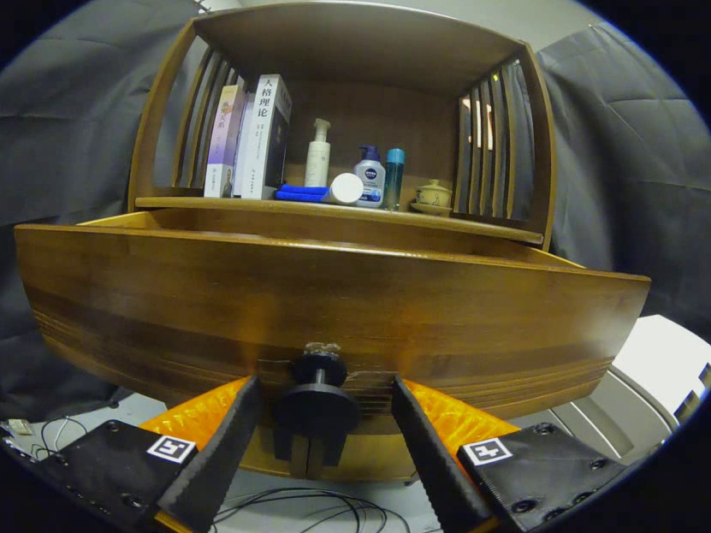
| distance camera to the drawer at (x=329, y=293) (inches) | 5 |
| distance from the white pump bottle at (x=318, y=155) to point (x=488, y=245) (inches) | 14 |
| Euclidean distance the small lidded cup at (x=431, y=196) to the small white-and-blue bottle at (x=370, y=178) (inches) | 5 |
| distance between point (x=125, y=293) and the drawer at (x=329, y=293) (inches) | 4 |
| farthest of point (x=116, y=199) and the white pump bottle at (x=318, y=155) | point (x=116, y=199) |
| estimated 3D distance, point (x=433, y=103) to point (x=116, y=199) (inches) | 38 |
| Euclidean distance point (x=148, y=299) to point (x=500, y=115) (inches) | 23 |
